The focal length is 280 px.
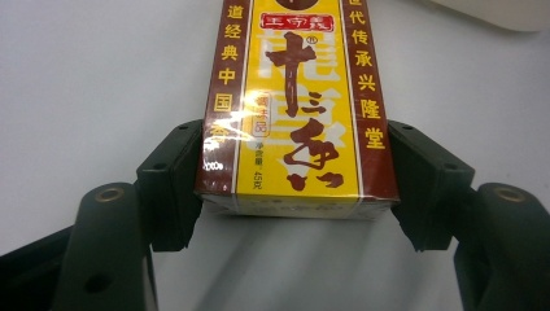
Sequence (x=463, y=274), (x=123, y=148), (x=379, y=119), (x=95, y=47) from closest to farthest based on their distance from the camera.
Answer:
(x=463, y=274) < (x=379, y=119) < (x=123, y=148) < (x=95, y=47)

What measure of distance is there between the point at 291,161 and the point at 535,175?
101 millimetres

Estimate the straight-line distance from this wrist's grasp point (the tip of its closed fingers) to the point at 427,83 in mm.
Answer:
72

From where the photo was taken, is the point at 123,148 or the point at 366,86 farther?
the point at 123,148

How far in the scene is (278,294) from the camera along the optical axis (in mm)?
90

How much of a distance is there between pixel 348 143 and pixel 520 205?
0.040 metres

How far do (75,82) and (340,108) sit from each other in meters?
0.120

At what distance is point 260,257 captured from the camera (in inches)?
3.75

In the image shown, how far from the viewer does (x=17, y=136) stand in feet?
0.378

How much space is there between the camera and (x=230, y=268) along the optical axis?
9.4 cm

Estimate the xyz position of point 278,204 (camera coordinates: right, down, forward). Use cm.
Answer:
(0.1, 1.3, 7.9)

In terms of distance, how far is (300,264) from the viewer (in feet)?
0.309

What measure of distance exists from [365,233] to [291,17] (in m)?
0.082

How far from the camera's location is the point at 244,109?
84mm

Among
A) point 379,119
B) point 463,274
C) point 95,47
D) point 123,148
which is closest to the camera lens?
point 463,274

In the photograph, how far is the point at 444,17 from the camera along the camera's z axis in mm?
144

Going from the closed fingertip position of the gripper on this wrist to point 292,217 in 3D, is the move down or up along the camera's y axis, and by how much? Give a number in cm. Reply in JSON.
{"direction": "down", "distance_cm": 2.6}

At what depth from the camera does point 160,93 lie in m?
0.125

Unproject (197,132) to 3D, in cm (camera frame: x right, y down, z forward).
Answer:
(-2.3, -0.7, 8.3)

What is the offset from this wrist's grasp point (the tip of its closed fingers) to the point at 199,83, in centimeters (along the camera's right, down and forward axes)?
(-3.9, -2.8, 1.9)

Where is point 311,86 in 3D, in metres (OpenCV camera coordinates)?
(0.012, -0.022, 0.088)

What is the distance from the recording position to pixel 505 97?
123mm

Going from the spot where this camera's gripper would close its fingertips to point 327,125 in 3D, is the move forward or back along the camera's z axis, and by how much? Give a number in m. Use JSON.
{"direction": "back", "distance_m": 0.025}

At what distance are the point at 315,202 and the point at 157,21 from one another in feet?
0.421

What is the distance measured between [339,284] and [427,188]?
0.045 meters

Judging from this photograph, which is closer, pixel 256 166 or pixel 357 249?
pixel 256 166

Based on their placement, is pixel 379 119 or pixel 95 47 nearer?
pixel 379 119
